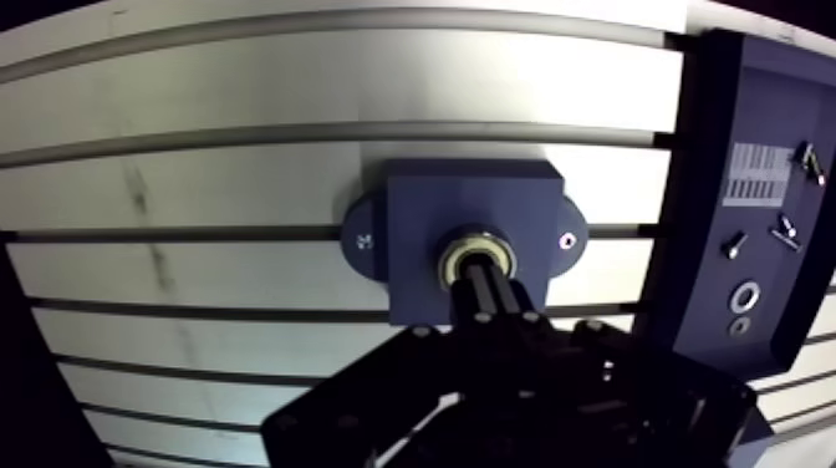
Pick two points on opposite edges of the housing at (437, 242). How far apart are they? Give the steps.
Real span ≈ 11.7 cm
Edges: (340, 242), (586, 242)
Apparent span = 586 − 340 = 246 px
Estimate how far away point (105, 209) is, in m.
0.222
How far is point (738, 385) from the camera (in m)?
0.095
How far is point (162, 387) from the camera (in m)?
0.283
